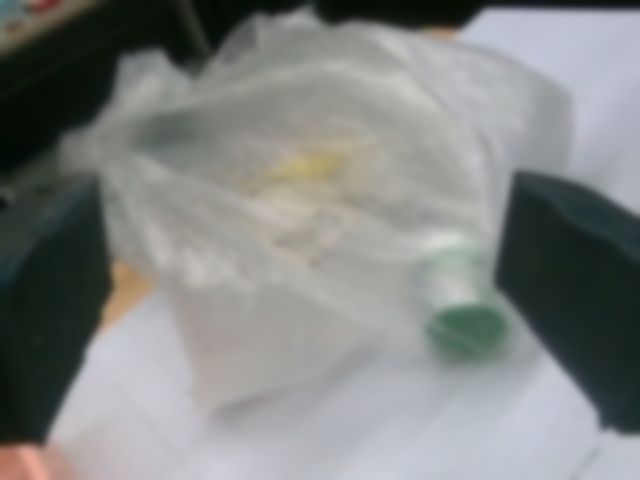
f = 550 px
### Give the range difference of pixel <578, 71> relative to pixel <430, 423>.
201 mm

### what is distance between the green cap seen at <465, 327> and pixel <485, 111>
123 mm

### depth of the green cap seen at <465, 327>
264 mm

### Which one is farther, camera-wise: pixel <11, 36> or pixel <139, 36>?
Pixel <139, 36>

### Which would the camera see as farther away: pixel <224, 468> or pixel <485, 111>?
Pixel <485, 111>

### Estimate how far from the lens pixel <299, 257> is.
257 mm

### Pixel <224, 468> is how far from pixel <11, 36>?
1070 mm

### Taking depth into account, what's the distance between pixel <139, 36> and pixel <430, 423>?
1641 mm

